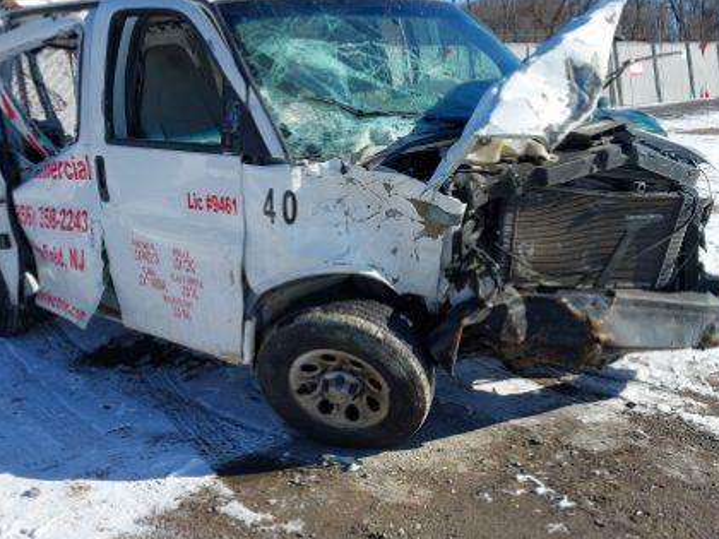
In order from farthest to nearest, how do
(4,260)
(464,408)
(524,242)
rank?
(4,260) → (464,408) → (524,242)

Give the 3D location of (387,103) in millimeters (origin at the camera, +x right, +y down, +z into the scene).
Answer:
(140, -808, 4056)

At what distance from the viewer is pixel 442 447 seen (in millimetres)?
4010

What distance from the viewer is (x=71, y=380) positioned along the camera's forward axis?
5094mm

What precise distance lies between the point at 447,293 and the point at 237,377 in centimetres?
179

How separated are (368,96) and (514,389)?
1833 mm

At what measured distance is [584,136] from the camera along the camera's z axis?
12.8 feet

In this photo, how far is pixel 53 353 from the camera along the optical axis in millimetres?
5605

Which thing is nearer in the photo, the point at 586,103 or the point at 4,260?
the point at 586,103

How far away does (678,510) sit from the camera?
337cm

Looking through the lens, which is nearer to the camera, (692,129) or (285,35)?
(285,35)

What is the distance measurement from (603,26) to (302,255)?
76.6 inches

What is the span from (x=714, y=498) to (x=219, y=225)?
8.40ft

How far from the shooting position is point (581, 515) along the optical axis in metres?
3.36

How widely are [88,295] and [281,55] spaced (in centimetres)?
188

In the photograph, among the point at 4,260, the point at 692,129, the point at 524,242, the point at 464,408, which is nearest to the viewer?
the point at 524,242

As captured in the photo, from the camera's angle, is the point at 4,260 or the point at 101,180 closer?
the point at 101,180

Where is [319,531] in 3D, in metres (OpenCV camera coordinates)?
(-0.16, 1.07, 3.35)

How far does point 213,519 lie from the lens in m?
3.47

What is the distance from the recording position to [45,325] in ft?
20.2

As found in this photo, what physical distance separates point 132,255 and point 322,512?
182 centimetres

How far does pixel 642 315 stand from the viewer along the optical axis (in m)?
3.74

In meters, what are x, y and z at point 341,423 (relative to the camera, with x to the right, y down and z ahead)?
(-0.08, 0.72, 3.87)
